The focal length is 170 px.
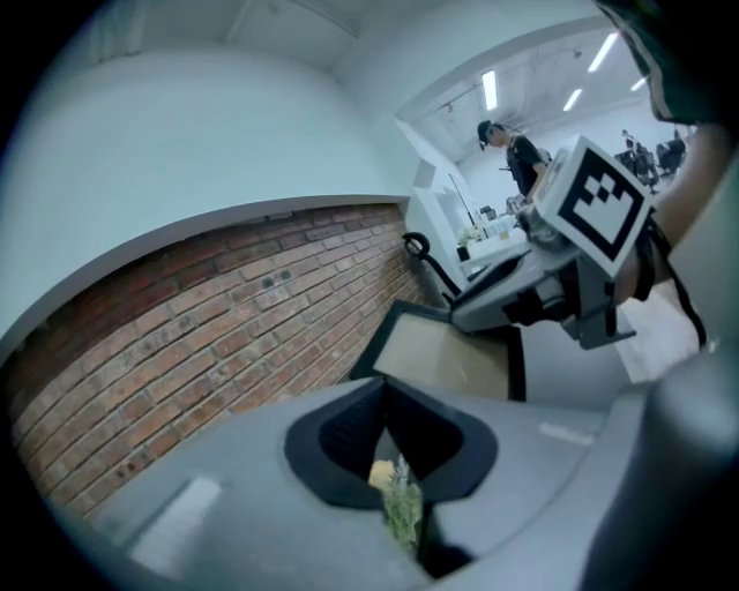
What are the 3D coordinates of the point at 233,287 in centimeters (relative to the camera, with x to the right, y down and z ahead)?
(-44.8, -1.8, 45.5)

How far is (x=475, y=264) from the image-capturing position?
1.29 m

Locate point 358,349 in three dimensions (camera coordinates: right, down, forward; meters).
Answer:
(-0.081, 0.242, 0.733)

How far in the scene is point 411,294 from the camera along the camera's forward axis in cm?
112.4

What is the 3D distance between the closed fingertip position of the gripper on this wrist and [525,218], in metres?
0.17

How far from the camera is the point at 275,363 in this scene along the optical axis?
493 millimetres

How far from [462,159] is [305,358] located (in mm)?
6118

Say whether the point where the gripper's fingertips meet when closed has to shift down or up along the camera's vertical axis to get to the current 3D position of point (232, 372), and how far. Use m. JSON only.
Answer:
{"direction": "down", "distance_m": 0.176}

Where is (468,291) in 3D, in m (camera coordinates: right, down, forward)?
(0.104, -0.002, 0.186)

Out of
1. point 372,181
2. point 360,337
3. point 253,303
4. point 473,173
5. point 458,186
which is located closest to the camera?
point 253,303

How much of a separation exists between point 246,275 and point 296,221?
0.31 meters

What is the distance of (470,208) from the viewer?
2111 millimetres

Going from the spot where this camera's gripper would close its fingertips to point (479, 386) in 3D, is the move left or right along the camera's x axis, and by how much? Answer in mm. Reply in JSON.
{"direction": "right", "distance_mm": 85}

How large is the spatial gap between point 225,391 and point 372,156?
1422mm

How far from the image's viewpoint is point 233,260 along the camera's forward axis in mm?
468

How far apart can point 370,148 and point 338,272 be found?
96.8cm

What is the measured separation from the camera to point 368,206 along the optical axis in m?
1.04

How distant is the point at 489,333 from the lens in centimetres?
16.9

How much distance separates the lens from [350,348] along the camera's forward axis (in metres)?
0.70

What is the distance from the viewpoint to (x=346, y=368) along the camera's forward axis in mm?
669

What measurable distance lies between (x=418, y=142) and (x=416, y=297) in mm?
1290

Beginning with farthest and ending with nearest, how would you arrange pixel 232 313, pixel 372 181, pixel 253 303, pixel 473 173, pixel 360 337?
pixel 473 173
pixel 372 181
pixel 360 337
pixel 253 303
pixel 232 313

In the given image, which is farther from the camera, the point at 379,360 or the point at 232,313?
the point at 232,313

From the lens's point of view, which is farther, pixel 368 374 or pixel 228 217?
pixel 228 217

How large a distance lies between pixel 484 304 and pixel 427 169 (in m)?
1.49

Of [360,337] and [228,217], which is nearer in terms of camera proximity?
[228,217]

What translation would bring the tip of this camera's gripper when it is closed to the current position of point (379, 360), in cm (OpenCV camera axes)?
(-0.6, 0.9, 4.6)
